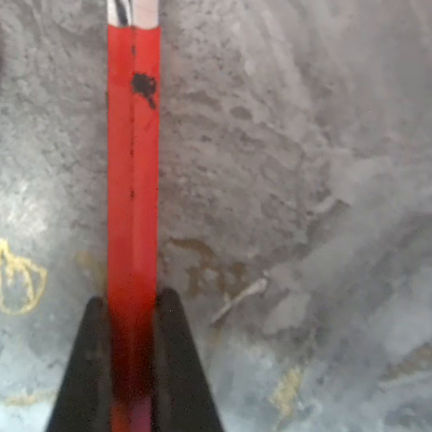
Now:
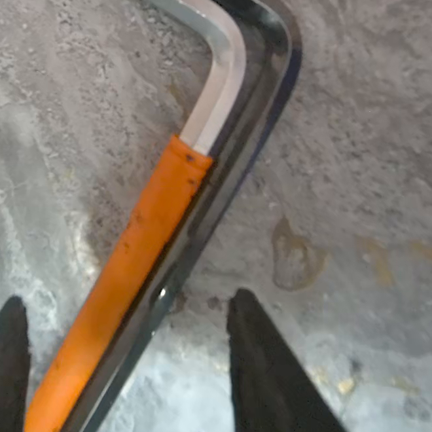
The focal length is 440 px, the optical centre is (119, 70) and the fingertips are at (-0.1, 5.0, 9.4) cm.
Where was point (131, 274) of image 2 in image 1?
out of view
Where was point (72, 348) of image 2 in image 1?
out of view
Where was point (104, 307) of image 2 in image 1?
out of view
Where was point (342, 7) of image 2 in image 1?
[36, 6]
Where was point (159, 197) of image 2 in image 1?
out of view
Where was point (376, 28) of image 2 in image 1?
[74, 27]
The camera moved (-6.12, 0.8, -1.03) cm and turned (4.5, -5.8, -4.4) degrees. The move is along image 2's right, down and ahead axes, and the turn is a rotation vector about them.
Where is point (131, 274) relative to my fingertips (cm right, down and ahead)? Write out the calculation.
Same point in image 1: out of view, so can't triangulate
Depth by eye: about 11.3 cm
Right of the camera: about 0.3 cm
Down from the camera: about 4.9 cm
From the fingertips = (right, down, depth) - fingertips = (0.3, 4.9, 11.3) - (-0.1, 5.0, 9.4) = (0.4, -0.1, 1.9) cm
If I closed now, would that point be between the fingertips? no
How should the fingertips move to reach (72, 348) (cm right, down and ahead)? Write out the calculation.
Same point in image 1: out of view, so can't triangulate
Depth by eye: about 11.7 cm
Right of the camera: about -1.2 cm
Down from the camera: about 7.0 cm
From the fingertips = (right, down, depth) - fingertips = (-1.2, 7.0, 11.7) - (-0.1, 5.0, 9.4) = (-1.1, 2.0, 2.3) cm
If I closed now, would that point be between the fingertips? no
